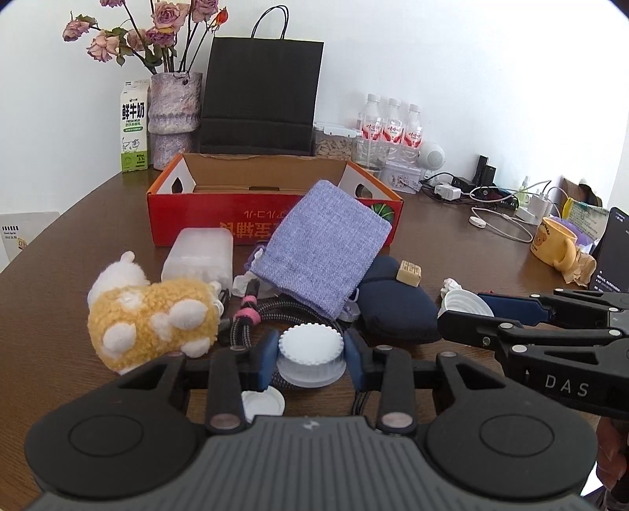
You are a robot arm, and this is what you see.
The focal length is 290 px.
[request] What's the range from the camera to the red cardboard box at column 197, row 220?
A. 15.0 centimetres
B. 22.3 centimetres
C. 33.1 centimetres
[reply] C
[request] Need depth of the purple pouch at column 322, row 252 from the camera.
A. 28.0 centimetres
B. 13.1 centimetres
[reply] A
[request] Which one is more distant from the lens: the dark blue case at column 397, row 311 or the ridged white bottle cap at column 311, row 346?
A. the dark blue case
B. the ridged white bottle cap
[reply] A
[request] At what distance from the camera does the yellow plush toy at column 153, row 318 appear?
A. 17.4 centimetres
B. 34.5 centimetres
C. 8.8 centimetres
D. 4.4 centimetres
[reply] A
